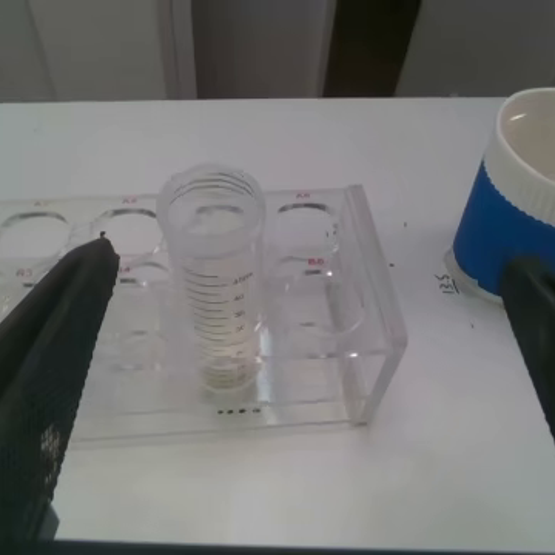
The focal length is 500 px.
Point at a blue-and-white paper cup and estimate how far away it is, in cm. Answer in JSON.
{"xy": [531, 216], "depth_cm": 21.3}
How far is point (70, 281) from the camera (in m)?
0.102
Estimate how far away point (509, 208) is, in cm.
22.0
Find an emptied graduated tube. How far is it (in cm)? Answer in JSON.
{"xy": [211, 201], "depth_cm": 14.2}
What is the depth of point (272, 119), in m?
0.349
